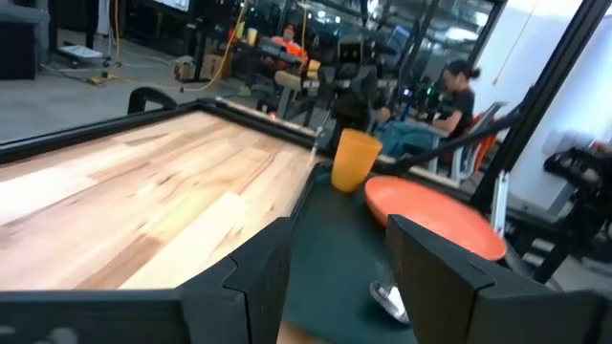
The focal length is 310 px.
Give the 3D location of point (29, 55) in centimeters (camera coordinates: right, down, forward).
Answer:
(-240.6, -102.4, 263.7)

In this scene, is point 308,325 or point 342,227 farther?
point 342,227

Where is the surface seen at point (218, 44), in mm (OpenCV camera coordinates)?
(-1231, -1775, 4189)

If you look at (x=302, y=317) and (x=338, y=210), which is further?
(x=338, y=210)

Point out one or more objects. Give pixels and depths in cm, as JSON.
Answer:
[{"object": "plate", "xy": [434, 216], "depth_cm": 58.9}]

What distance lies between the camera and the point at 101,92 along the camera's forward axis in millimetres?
2996

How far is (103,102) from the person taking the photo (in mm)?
2771

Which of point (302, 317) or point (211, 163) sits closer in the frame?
point (302, 317)

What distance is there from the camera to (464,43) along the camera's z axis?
4476 millimetres

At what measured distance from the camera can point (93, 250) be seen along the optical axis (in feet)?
0.942

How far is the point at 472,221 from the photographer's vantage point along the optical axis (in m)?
0.583

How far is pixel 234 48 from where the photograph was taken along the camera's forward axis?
13.474 ft

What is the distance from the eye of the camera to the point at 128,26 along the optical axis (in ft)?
16.137

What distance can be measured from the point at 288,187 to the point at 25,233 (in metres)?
0.344

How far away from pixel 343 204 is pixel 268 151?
0.221 meters

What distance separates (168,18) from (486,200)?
5.513 m

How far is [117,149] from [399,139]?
7.580 feet

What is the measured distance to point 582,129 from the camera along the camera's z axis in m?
3.442
